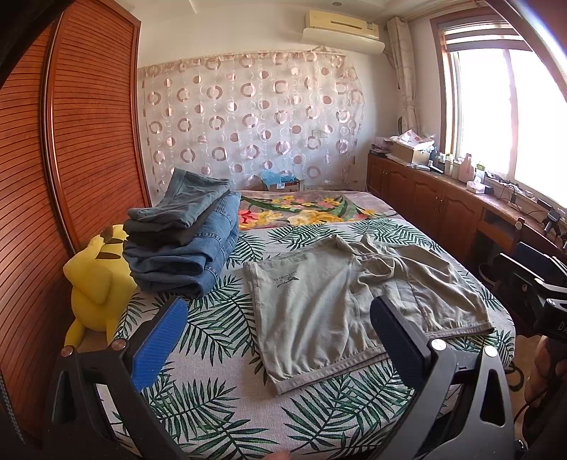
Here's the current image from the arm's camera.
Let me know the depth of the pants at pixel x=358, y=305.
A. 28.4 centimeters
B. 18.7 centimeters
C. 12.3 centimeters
A
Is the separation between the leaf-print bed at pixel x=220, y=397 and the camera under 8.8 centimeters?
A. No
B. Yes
A
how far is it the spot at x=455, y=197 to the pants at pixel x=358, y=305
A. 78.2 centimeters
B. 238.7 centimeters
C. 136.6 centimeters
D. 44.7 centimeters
C
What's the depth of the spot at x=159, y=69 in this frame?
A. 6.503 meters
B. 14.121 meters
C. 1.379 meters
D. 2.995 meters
C
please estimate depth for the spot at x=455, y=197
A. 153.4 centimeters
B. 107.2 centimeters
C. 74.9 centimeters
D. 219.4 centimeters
B
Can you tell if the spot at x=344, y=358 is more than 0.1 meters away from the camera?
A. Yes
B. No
A
